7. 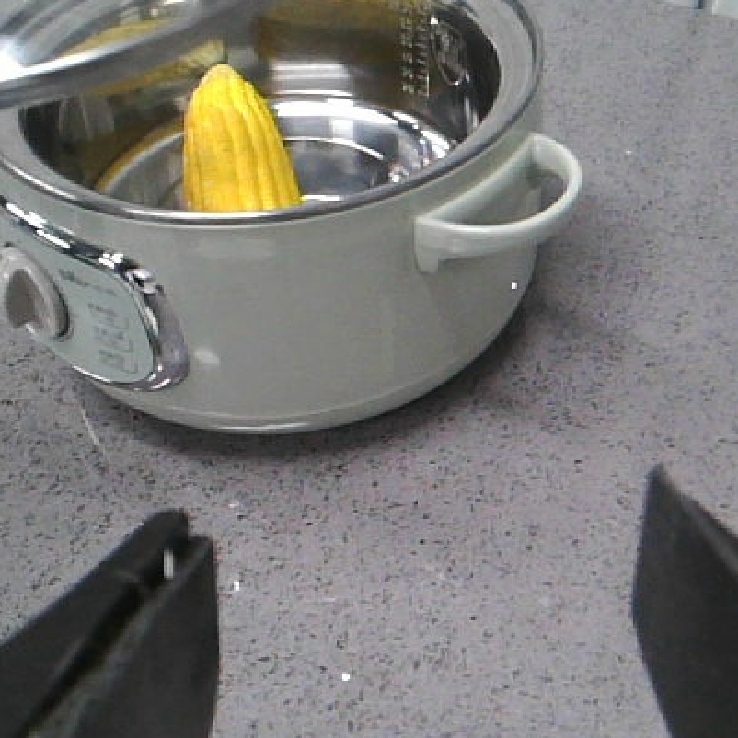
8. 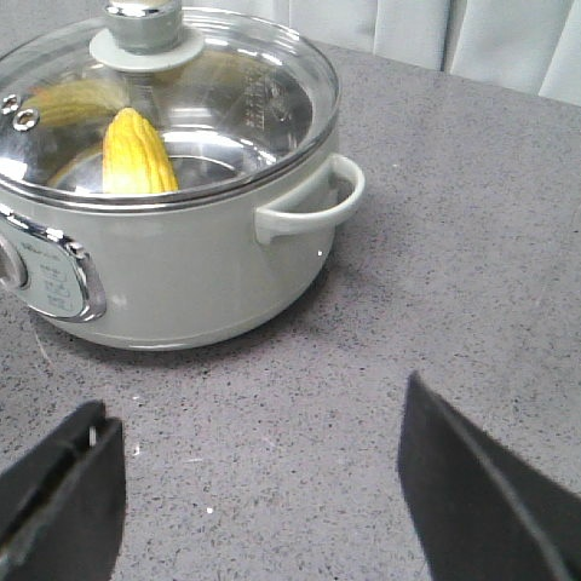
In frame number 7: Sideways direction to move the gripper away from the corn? right
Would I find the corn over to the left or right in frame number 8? left
